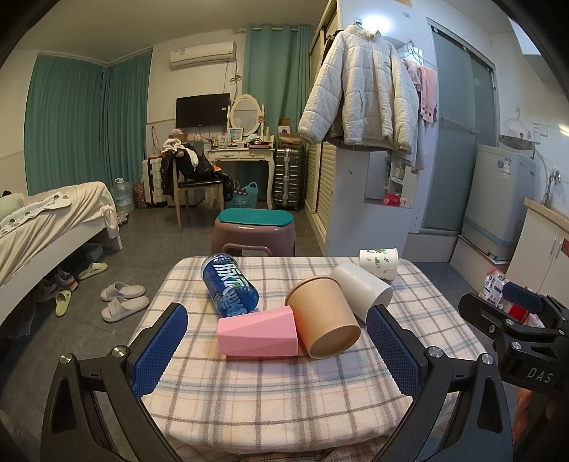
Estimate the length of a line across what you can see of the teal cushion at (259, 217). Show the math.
True span: about 31.2 cm
Edges: (218, 215), (293, 219)
Apparent span = sqrt((293 - 218)^2 + (219 - 215)^2) = 75 px
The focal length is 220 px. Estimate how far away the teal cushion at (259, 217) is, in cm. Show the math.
Depth = focal length * true span / apparent span = 220 * 31.2 / 75 = 91.5 cm
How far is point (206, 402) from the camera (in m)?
0.197
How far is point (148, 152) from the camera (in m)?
2.596
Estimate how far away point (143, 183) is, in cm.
246.3
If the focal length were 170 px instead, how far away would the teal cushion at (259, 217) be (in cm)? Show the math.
Depth = focal length * true span / apparent span = 170 * 31.2 / 75 = 70.7 cm
